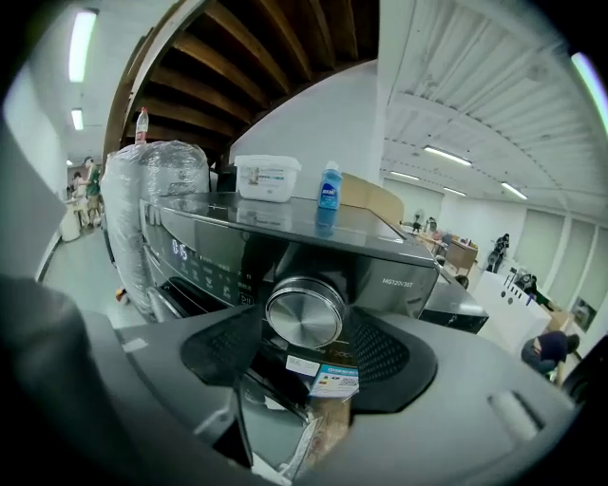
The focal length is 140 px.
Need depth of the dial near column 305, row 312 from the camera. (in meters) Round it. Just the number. 0.10
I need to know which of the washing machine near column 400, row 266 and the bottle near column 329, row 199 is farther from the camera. bottle
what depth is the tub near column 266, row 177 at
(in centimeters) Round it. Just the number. 31
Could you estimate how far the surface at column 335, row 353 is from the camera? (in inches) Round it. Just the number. 5
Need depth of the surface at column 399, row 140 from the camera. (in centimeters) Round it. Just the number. 276
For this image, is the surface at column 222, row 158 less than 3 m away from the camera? yes
